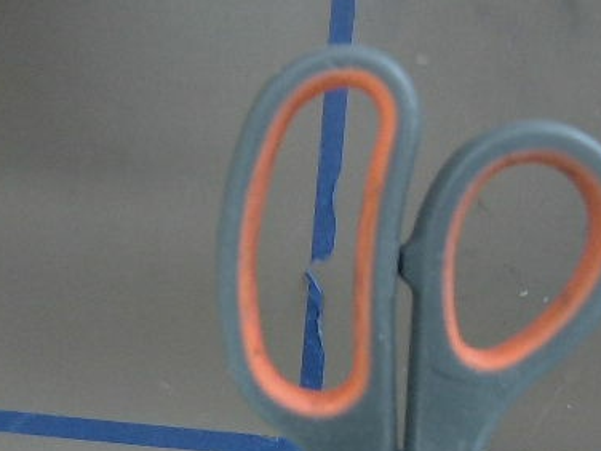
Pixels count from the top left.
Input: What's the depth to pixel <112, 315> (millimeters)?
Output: Maybe 328mm.
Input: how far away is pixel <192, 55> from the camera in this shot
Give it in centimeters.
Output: Close to 32.3cm.
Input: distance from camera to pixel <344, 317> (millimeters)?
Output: 322mm from the camera.
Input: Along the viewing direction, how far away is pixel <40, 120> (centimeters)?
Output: Maybe 32.8cm.
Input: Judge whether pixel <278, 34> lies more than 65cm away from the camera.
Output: No.
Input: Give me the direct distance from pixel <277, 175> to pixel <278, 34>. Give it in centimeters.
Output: Best guess: 5.9cm.
